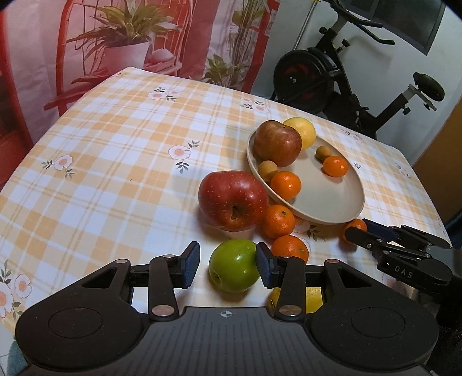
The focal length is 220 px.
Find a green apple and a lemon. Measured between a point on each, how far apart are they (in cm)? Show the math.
Green apple: at (233, 270), depth ≈ 15.3 cm
Lemon: at (300, 124), depth ≈ 30.7 cm
Offset in the image plane ≈ 19.7 cm
Depth offset = 30.7 - 15.3 = 15.4 cm
Straight-line distance = √(offset in the image plane² + depth offset²) = √(19.7² + 15.4²) = 25.0 cm
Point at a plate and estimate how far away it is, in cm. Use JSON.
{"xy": [326, 200], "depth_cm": 28.9}
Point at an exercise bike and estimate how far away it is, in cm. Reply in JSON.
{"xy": [305, 77], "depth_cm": 118.0}
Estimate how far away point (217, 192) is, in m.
0.19
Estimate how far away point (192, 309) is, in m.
0.06
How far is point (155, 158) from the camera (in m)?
0.27
